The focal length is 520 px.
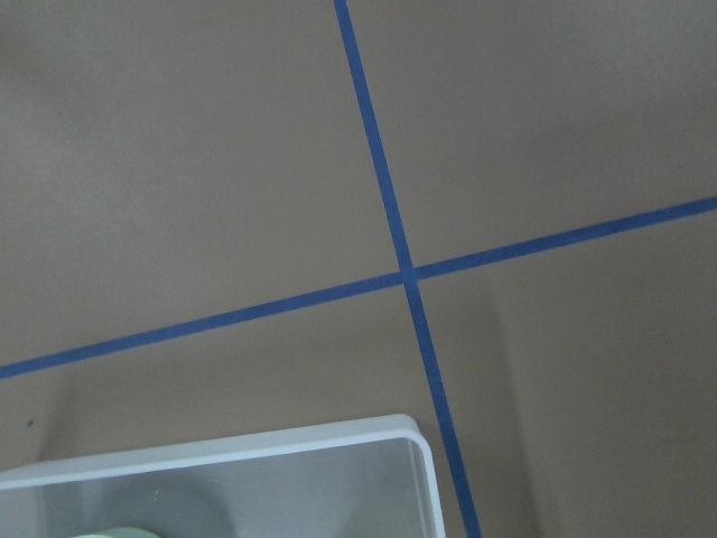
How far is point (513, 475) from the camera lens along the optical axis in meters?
0.359

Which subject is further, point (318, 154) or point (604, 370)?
point (318, 154)

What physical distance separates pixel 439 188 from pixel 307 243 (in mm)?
106

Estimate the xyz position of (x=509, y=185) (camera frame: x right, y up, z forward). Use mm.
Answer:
(109, 63, 378)

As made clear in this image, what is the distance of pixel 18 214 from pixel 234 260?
0.189 m

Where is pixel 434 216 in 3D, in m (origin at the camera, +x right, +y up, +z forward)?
(0.055, 0.041, 0.382)

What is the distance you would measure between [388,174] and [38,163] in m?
0.288

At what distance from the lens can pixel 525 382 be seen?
36.4 cm

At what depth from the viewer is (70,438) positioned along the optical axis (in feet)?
1.318

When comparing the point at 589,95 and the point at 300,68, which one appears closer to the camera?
the point at 589,95

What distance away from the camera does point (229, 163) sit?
15.99 inches

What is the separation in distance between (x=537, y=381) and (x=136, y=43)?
0.409 m

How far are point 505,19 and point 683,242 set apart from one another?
0.206 metres

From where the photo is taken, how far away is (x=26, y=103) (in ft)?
1.422

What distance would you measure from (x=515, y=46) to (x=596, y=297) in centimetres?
19.3

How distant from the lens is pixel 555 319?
365 millimetres

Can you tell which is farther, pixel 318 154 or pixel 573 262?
pixel 318 154

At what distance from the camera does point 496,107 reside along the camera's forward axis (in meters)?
0.384

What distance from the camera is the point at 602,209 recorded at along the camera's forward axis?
368 mm

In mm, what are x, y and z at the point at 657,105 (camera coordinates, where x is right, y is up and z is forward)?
(212, 118, 370)

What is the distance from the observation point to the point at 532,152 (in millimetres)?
378
